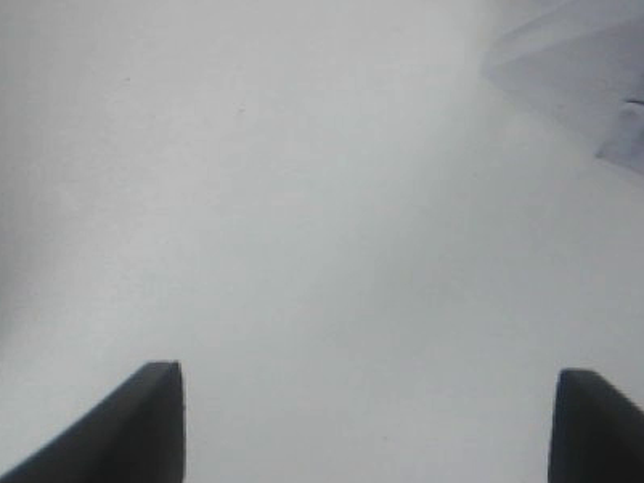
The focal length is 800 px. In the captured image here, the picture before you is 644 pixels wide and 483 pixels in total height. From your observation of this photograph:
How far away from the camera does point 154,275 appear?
321 mm

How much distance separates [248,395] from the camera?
1.069 ft

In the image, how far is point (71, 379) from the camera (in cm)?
33.0

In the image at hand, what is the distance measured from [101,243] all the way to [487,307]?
154 mm

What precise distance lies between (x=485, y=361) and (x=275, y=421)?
0.088m

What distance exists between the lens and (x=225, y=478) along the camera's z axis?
1.085ft

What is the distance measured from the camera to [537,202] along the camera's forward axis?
313 mm

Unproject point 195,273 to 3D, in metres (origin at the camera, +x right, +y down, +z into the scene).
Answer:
(-0.050, 0.013, 0.320)

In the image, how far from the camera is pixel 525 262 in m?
0.316

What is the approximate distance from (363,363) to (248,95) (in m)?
0.115

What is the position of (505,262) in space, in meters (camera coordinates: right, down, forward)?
(0.073, 0.008, 0.316)

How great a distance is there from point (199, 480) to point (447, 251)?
5.33 inches

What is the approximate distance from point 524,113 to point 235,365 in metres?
0.152

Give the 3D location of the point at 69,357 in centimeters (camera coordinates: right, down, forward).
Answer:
(-9.9, 4.6, 32.9)

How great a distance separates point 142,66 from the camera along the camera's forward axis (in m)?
0.311

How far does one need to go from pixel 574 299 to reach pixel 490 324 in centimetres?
3.5

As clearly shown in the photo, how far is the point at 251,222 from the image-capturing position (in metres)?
0.317

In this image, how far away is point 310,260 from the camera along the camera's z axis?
318 mm
